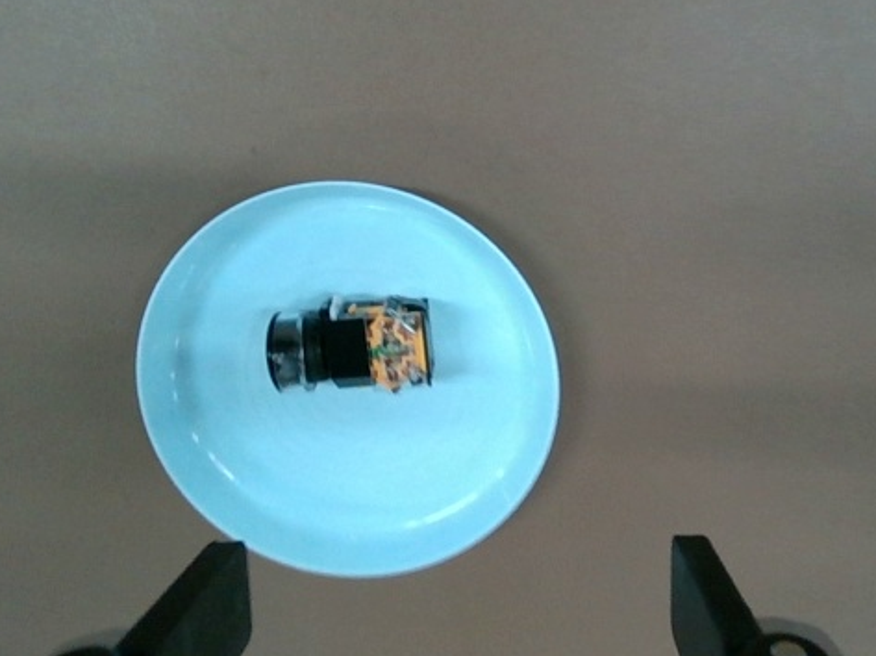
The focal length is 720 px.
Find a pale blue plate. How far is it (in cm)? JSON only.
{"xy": [349, 482], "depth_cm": 34.3}
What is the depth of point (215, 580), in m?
0.13
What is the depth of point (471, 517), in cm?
33.7
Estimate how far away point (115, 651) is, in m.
0.11
